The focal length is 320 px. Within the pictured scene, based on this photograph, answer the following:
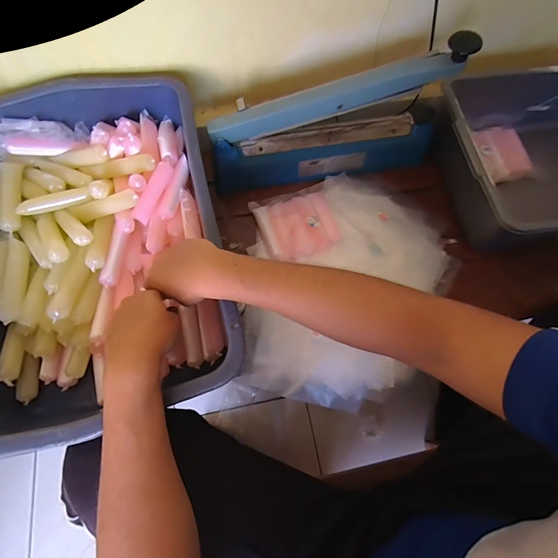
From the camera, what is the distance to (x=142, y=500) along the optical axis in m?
0.268

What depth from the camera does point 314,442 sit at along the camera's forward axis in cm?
72.1

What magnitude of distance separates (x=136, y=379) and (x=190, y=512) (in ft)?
0.452

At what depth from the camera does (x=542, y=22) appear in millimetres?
1011

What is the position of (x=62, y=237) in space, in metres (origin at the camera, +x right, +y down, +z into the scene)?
(-0.326, -0.063, 0.476)

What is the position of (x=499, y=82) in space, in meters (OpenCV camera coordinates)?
(0.410, -0.366, 0.588)

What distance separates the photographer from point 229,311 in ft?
1.205

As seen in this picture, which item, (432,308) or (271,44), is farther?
(271,44)

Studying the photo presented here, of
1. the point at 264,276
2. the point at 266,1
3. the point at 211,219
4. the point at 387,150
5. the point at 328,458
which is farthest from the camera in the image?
the point at 328,458

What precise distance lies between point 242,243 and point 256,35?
34.1 centimetres

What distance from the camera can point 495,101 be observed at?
0.625m

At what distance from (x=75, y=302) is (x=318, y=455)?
58.6 centimetres

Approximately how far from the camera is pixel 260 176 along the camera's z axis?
581mm

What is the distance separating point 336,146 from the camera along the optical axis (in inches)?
21.93

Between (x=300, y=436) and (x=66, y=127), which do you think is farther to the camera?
(x=300, y=436)

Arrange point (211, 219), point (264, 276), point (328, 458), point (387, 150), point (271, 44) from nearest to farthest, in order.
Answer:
point (264, 276) < point (211, 219) < point (271, 44) < point (387, 150) < point (328, 458)

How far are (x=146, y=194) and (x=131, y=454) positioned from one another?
0.377m

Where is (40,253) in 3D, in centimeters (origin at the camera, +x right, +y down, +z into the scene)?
(-35.7, -3.8, 47.3)

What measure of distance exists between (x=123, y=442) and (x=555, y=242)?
0.732 m

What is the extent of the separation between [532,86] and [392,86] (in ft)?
1.029

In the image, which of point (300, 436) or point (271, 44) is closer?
point (271, 44)

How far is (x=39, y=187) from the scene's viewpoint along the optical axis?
0.504 meters

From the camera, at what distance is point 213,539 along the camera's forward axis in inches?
12.84
